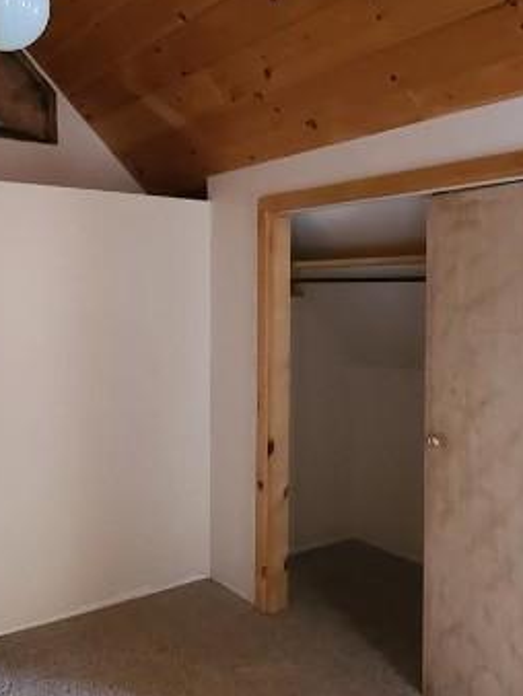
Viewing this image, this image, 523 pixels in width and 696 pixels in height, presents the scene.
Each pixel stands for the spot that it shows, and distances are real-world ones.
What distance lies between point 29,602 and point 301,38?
8.27 feet

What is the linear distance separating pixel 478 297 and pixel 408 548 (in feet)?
6.56

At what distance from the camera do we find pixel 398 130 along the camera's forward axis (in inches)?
95.4

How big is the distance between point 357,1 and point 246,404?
183 centimetres

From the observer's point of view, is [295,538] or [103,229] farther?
[295,538]

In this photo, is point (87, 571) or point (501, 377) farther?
point (87, 571)

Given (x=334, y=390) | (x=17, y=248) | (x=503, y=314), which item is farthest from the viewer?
(x=334, y=390)

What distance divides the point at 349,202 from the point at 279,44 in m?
0.65

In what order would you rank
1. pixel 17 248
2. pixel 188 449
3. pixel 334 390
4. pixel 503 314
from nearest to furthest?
pixel 503 314 → pixel 17 248 → pixel 188 449 → pixel 334 390

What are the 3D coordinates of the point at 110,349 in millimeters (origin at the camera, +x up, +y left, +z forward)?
(4, 706, 3093)

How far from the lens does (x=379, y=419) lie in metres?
3.94

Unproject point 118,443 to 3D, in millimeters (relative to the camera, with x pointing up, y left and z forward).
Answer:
(-435, 675, 3154)

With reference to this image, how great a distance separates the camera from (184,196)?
3.67 meters

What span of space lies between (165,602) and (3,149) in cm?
235

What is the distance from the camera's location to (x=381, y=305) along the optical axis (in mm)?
3634

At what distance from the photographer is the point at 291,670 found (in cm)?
271

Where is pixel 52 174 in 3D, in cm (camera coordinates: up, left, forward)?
(93, 111, 346)

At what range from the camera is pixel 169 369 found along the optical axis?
331 cm

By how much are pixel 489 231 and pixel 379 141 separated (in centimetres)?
55

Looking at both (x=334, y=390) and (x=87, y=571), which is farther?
(x=334, y=390)

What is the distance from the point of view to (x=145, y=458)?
3250mm

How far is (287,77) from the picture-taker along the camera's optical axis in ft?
8.03

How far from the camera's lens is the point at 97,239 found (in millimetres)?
3011
